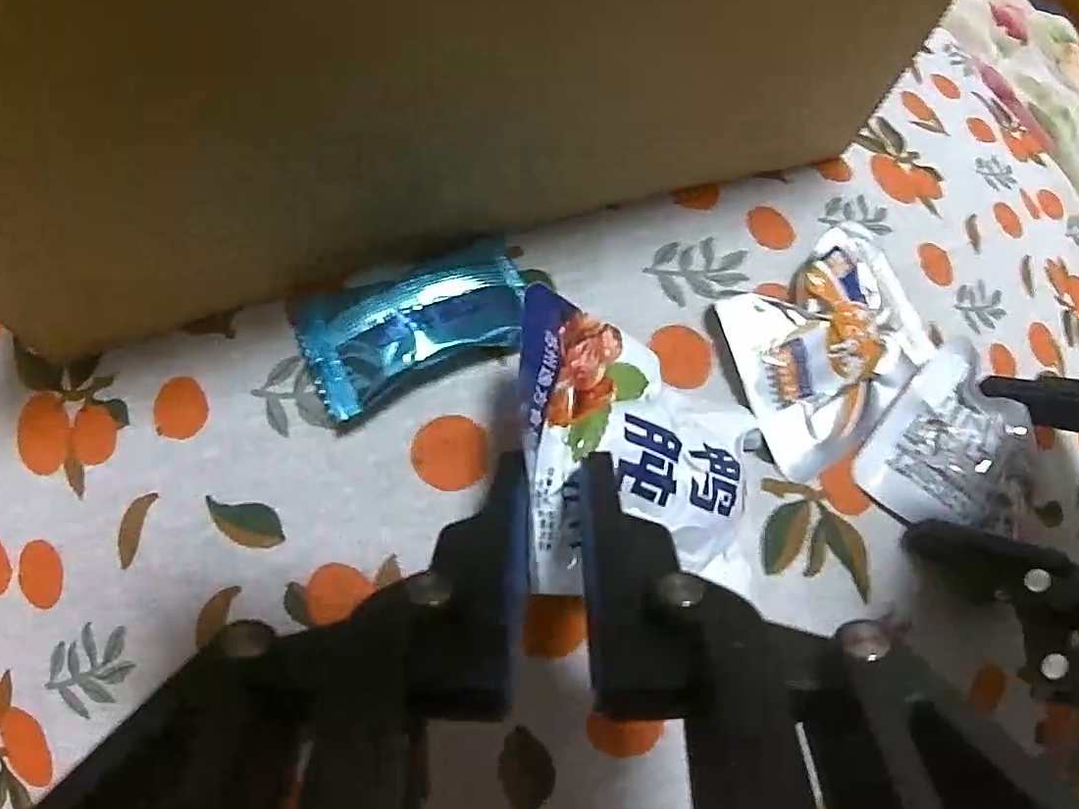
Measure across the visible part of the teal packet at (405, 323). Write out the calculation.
Actual size ≈ 6.6 cm
Edges: (308, 366), (519, 275)
Apparent size = √((519 - 308)² + (366 - 275)²) = 230 px
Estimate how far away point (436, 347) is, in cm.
16.0
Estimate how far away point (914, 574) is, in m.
0.160
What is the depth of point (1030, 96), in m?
0.350
